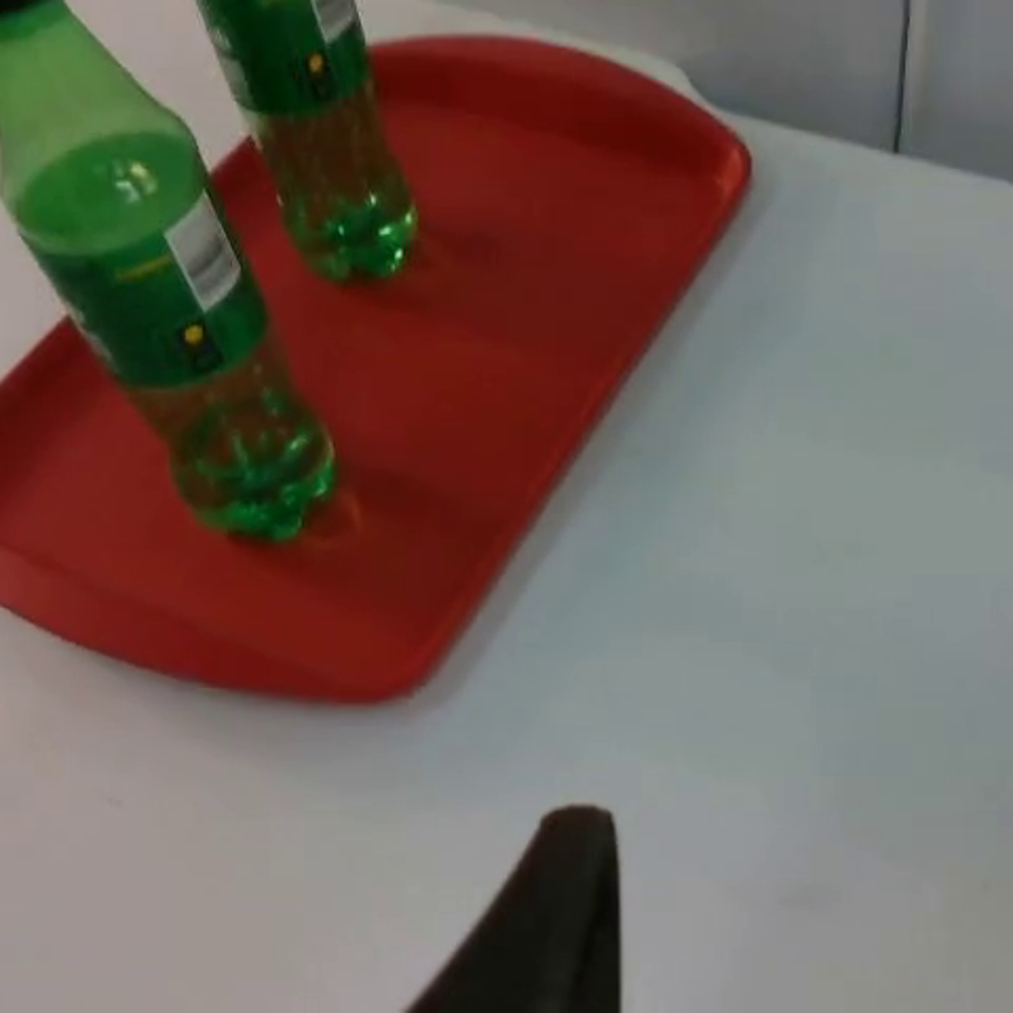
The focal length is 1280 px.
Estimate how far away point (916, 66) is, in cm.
63.9
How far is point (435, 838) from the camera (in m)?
0.453
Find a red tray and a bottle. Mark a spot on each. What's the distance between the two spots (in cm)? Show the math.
Red tray: pixel (579, 190), depth ~ 65.2 cm
Bottle: pixel (106, 184), depth ~ 40.4 cm
Difference in the image plane ~ 14.5 cm
Depth difference = 65.2 - 40.4 = 24.8 cm
Distance = sqrt(difference in the image plane**2 + depth difference**2) = sqrt(14.5**2 + 24.8**2) = 28.7 cm
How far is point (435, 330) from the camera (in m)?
0.601
